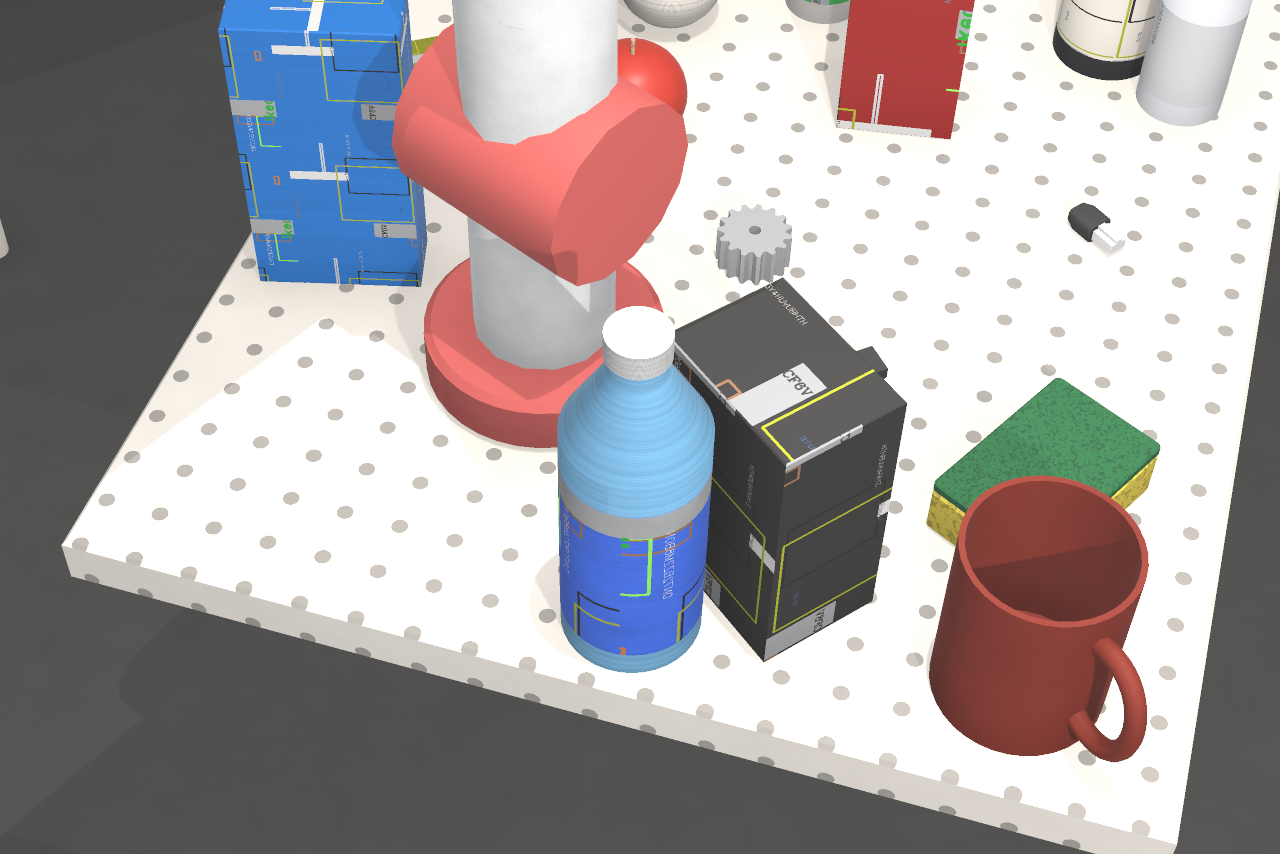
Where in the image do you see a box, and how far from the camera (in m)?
[324, 138], 1.082 m

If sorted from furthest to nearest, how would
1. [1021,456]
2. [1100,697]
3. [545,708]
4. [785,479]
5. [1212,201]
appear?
1. [545,708]
2. [1212,201]
3. [1021,456]
4. [1100,697]
5. [785,479]

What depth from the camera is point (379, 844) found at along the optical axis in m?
1.796

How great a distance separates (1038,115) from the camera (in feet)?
4.156

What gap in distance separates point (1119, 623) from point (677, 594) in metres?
0.198

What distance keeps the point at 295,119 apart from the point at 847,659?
38.8 cm

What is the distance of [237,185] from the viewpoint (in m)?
2.315

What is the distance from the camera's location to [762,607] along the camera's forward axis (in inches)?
38.61

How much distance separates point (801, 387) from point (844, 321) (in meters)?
0.238

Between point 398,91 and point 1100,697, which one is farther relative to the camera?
point 398,91

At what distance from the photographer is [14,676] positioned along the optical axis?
189.8cm

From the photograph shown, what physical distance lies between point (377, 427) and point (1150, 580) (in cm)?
40.0

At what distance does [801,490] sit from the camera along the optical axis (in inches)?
36.08

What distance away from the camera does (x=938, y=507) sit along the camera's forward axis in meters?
1.045

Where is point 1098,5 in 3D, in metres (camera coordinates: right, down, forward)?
(0.272, -0.250, 1.251)

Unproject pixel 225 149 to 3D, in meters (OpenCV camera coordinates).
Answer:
(-0.462, -0.309, 2.352)

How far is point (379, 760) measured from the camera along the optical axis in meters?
1.849

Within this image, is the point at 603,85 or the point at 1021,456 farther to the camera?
the point at 1021,456

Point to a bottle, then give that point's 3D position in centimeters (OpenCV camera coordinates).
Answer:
(634,500), at (-0.2, 3.1, 90.2)
